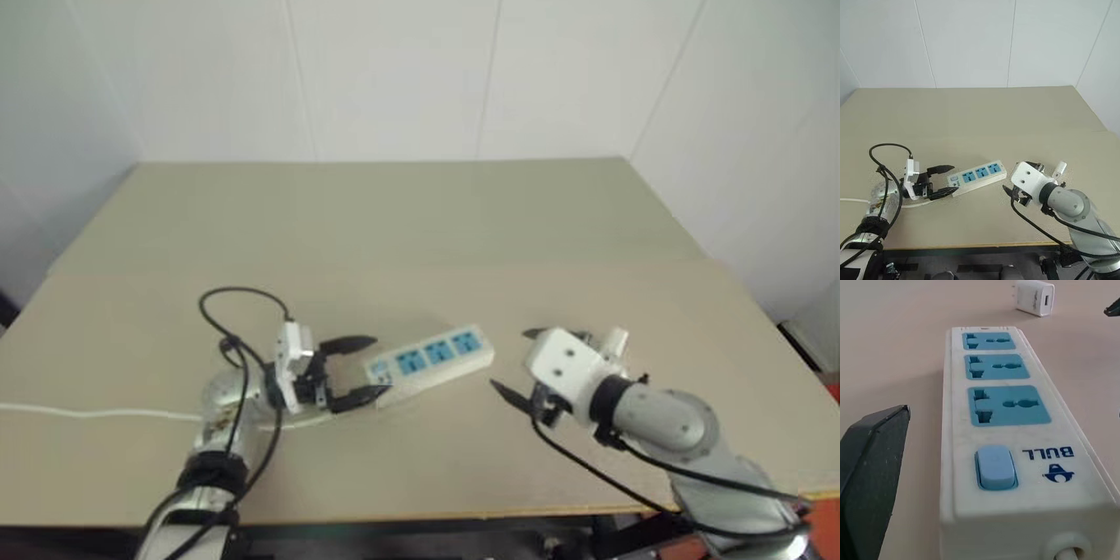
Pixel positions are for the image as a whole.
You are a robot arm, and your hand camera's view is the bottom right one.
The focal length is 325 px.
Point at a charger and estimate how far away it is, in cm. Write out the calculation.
Position in the image: (1034, 297)
Opposite edges: (1016, 293), (1053, 301)
Apparent span = sqrt((1053 - 1016)**2 + (301 - 293)**2) = 38 px
True span ~ 4.6 cm
Distance from the camera = focal length * true span / apparent span = 325 * 4.6 / 38 = 39.3 cm
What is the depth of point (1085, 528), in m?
0.097
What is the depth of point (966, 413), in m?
0.136
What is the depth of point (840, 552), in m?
0.063
